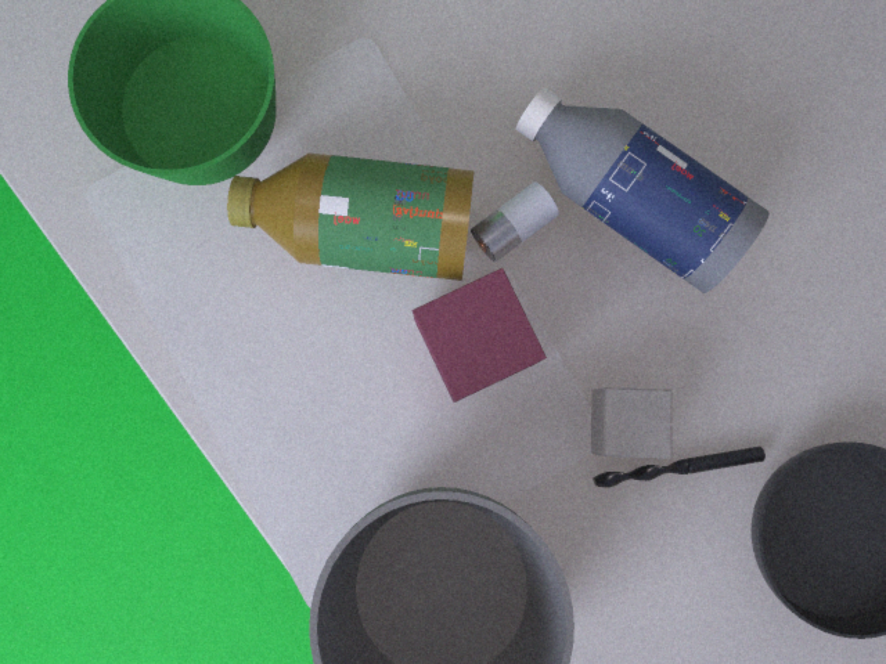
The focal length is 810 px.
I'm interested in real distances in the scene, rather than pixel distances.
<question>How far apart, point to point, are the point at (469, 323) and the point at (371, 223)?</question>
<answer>Approx. 7.8 centimeters</answer>
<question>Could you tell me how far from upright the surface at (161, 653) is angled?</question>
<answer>Approx. 90°</answer>
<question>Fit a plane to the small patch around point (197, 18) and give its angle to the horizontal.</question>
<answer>Approx. 80°</answer>
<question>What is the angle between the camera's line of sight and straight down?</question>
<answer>Approx. 6°</answer>
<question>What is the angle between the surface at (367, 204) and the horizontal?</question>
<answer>Approx. 3°</answer>
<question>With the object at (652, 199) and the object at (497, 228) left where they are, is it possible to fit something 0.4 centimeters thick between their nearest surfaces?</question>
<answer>Yep</answer>
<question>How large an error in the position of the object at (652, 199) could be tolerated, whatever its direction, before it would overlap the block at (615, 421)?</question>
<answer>Approx. 6.3 centimeters</answer>
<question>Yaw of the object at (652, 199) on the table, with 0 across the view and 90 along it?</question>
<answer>Approx. 36°</answer>
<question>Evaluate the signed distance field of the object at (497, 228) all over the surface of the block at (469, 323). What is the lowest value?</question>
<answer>Approx. 1.1 centimeters</answer>
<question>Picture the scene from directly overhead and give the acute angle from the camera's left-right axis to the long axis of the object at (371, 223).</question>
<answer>Approx. 6°</answer>
